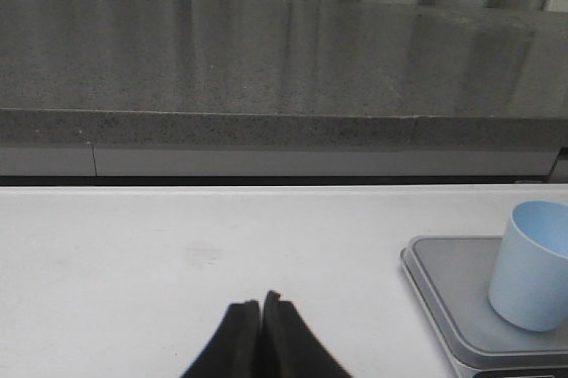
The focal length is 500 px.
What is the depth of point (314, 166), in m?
0.59
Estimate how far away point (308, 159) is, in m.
0.58
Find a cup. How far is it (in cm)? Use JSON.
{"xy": [536, 283], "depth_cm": 36.2}
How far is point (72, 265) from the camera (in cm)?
45.6
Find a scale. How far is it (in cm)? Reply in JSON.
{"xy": [519, 376], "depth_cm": 37.7}
